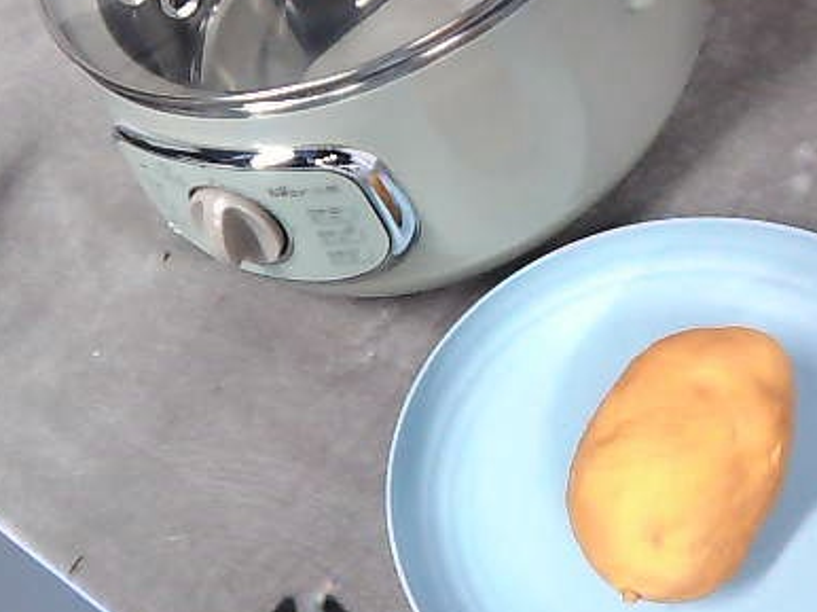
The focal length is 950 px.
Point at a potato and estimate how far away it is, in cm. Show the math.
Pixel: (680, 460)
Edge pixels: (616, 587), (750, 330)
Apparent span = sqrt((750 - 616)^2 + (587 - 330)^2) = 290 px
Real span ≈ 9.2 cm
Distance from the camera = focal length * real span / apparent span = 950 * 9.2 / 290 = 30.1 cm
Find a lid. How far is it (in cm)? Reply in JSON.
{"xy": [191, 22], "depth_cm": 42.7}
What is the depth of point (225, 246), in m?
0.360
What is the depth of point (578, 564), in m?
0.343
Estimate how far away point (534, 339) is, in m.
0.377
